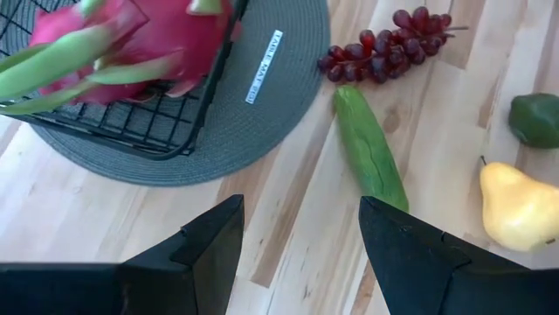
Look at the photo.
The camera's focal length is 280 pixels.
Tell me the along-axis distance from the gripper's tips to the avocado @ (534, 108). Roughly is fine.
21cm
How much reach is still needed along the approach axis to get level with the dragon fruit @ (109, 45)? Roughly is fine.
10cm
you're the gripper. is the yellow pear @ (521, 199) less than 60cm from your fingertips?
yes
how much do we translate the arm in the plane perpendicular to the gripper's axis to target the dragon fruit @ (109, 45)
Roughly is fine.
left 12cm, then up 6cm
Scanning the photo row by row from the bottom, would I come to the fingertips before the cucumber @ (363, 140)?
yes
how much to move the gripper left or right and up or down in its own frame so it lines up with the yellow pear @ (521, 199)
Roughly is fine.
right 22cm, then down 7cm
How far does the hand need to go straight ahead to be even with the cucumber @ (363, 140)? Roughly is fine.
18cm
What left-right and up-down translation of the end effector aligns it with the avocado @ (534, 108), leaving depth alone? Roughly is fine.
right 26cm, then up 1cm
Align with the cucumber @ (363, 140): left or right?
right
